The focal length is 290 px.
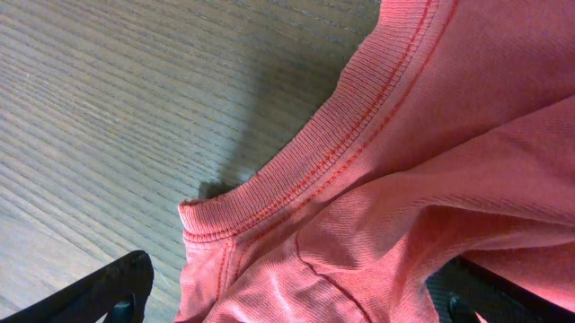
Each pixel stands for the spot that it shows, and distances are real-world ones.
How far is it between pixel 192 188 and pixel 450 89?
10.8 centimetres

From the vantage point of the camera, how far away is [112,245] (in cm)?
15.0

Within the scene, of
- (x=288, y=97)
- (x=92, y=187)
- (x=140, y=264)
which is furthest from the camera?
(x=92, y=187)

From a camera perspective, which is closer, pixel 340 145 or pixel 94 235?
pixel 340 145

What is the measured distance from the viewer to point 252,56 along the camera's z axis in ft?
0.36

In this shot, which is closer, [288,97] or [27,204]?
[288,97]

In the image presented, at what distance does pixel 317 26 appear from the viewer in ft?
0.33

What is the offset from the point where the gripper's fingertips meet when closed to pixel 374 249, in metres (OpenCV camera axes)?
(0.030, -0.003, 0.005)

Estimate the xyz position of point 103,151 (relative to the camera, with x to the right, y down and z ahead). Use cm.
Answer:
(-8.8, -0.5, 13.7)

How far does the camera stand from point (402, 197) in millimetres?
96

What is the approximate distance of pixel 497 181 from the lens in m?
0.09

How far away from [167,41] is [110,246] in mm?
108

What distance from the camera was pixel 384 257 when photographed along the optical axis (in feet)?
0.35

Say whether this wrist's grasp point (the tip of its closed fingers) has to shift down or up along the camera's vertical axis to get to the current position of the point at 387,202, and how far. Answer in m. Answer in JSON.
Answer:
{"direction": "up", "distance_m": 0.020}

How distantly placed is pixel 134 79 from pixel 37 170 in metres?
0.08

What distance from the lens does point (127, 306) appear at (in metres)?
0.08

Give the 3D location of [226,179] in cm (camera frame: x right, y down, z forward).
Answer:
(-2.7, 0.8, 12.5)

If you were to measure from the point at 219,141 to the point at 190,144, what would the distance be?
0.045 feet

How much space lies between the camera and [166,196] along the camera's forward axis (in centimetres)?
13.5

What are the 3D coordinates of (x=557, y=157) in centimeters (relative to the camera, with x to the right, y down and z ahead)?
(8.1, -0.1, 8.8)

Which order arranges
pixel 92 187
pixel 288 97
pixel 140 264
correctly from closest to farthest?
pixel 140 264 → pixel 288 97 → pixel 92 187

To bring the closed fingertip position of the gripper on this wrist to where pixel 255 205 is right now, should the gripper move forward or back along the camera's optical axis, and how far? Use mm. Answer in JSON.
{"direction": "forward", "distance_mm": 23}

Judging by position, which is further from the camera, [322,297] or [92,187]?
[92,187]

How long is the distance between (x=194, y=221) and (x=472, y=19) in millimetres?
123

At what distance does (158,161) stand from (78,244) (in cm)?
7.6

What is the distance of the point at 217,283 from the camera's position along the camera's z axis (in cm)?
12.9

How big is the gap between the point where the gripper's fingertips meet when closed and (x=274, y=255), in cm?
2.0
